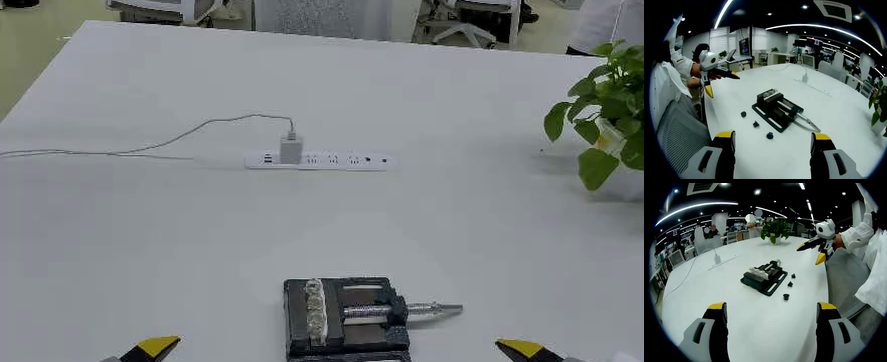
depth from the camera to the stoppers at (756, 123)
21.9 centimetres
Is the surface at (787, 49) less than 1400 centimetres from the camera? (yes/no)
Yes
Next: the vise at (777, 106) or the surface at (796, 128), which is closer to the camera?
The surface at (796, 128)
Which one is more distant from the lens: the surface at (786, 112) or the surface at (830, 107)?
The surface at (830, 107)
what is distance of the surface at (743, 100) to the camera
33.0 centimetres
